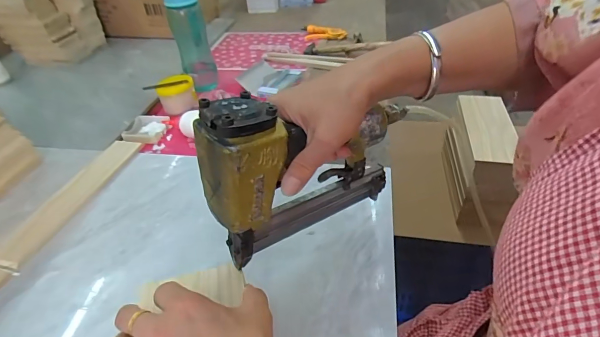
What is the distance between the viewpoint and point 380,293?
1.291ft

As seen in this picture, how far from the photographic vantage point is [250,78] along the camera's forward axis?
0.827 m

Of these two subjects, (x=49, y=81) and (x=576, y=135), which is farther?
(x=49, y=81)

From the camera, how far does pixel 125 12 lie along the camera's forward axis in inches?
42.81

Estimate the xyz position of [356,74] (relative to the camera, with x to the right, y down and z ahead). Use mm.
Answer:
(48, -79, 295)

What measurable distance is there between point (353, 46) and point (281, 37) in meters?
0.266

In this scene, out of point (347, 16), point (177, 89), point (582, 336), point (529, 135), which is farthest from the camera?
point (347, 16)

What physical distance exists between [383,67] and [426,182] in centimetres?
74.2

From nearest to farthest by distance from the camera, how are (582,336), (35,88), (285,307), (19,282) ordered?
1. (582,336)
2. (285,307)
3. (19,282)
4. (35,88)

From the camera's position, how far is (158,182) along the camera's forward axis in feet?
1.859

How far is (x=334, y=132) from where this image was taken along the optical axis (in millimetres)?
294

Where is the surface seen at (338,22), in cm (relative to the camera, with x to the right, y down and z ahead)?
(13.6, -52.5, 126.3)

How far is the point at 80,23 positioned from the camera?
3.348 ft

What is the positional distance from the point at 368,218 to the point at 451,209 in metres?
0.597

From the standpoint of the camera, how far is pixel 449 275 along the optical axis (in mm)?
876

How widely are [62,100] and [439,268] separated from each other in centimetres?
97.5

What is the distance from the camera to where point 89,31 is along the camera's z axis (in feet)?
3.444

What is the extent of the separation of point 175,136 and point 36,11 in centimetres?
56.8

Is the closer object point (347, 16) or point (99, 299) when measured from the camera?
point (99, 299)

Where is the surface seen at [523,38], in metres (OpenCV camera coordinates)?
(0.189, -0.111, 0.299)

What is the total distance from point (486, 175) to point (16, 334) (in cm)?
77.6

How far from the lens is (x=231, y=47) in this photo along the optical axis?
1058 millimetres

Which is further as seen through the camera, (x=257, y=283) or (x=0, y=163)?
(x=0, y=163)
